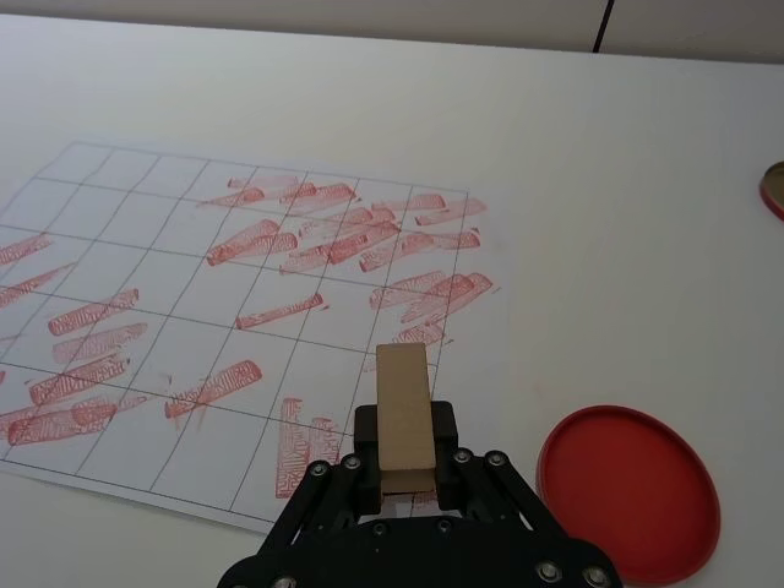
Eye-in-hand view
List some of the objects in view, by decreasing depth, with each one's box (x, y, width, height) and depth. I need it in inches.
- white grid paper sheet: [0, 142, 508, 390], 9.1 in
- red round lid: [537, 405, 183, 181], 7.4 in

